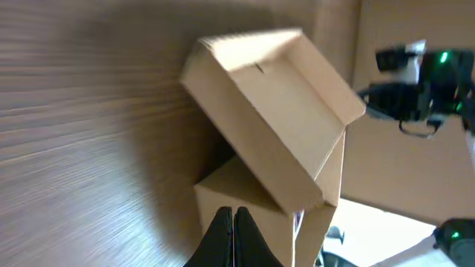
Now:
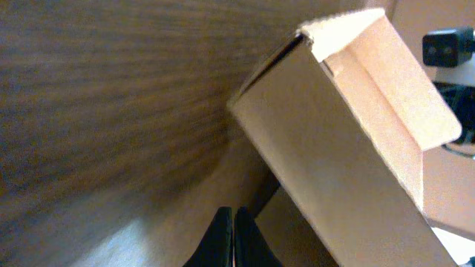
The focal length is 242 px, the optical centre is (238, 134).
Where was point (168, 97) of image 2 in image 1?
[151, 76]
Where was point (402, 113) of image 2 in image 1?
[327, 98]
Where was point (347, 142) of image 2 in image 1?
[229, 86]
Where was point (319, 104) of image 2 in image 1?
[215, 71]
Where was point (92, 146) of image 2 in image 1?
[117, 92]
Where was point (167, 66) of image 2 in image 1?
[149, 61]
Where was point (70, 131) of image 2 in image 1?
[108, 84]
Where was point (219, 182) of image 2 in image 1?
[185, 131]
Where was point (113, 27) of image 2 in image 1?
[125, 43]
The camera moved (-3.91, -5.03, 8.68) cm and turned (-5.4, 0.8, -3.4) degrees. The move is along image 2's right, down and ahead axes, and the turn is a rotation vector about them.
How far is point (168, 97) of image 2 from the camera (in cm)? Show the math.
In image 1: (151, 76)
Lens distortion: small
With the camera's turn undone = (151, 76) rotated by (5.4, -0.8, 3.4) degrees = (149, 45)
Shift in y = 45 - 97 = -52 px
Pixels from centre = 45 - 134 = -89 px
Depth = (focal length * move down - pixels from centre * move ahead) / shift = (242 * (-5.03) - (-89) * 8.68) / (-52) = (-1217.26 - (-772.52)) / (-52) = -444.74 / (-52) = 8.6 cm
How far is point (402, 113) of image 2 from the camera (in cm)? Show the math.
In image 1: (327, 98)
Lens distortion: small
With the camera's turn undone = (327, 98) rotated by (5.4, -0.8, 3.4) degrees = (327, 80)
Shift in x = 327 - 402 = -75 px
Pixels from centre = 327 - 238 = 89 px
Depth = (focal length * move right - pixels from centre * move ahead) / shift = (242 * (-3.91) - 89 * 8.68) / (-75) = (-946.22 - 772.52) / (-75) = -1718.74 / (-75) = 22.9 cm
